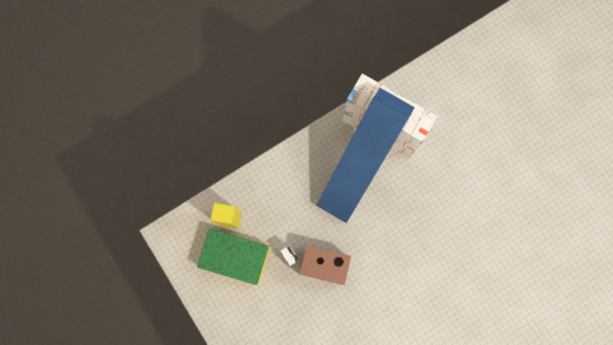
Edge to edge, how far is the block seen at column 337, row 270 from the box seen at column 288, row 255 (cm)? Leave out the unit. 0.6
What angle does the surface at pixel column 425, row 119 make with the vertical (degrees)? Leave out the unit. 90
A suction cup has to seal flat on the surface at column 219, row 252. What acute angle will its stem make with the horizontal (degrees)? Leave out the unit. 90
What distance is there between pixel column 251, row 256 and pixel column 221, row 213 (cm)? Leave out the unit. 9.8
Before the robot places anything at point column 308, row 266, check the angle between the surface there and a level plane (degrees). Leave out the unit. 0
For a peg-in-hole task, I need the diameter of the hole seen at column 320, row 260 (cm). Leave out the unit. 1.1
